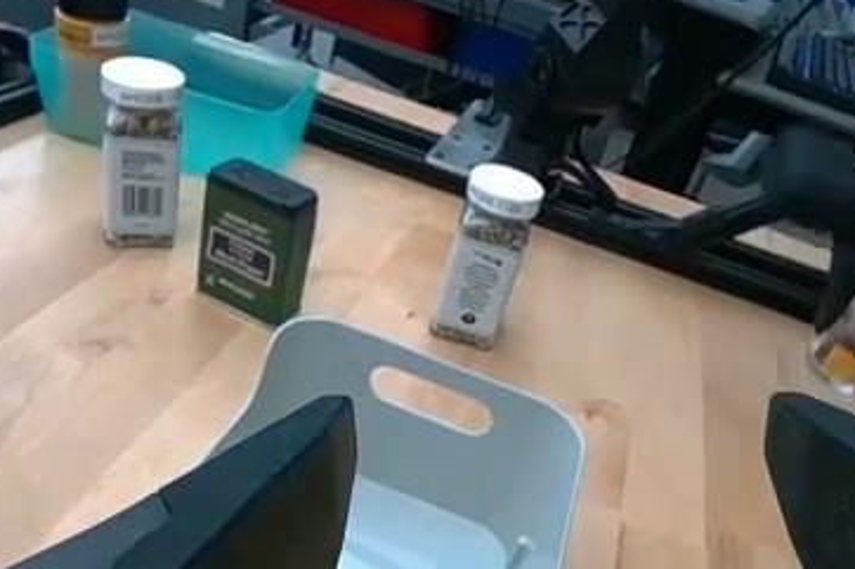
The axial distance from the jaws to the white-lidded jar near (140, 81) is 14 inches.
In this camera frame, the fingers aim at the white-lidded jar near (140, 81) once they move up.
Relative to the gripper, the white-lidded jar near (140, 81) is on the left.
